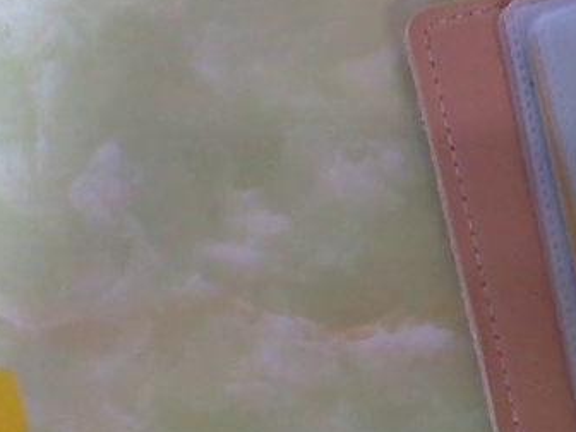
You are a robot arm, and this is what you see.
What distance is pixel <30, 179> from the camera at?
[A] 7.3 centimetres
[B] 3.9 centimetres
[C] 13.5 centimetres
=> [C]
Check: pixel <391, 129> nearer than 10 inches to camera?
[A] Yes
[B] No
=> [A]
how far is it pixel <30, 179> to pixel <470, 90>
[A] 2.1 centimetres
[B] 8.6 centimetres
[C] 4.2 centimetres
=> [B]
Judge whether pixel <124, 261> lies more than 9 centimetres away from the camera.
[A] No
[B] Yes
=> [B]
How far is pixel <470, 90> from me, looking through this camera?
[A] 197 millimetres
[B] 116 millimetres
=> [B]
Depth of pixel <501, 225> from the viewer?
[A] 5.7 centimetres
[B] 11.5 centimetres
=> [B]
